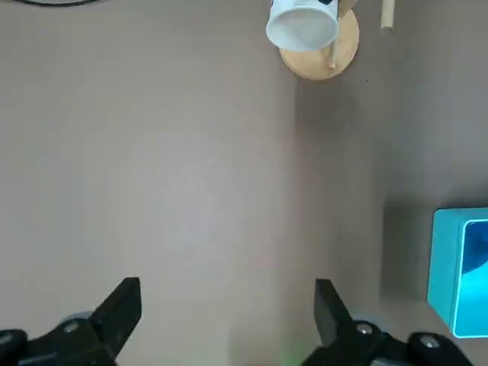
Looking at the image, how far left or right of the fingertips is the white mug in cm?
right: 7.3
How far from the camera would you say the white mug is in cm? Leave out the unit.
36.2
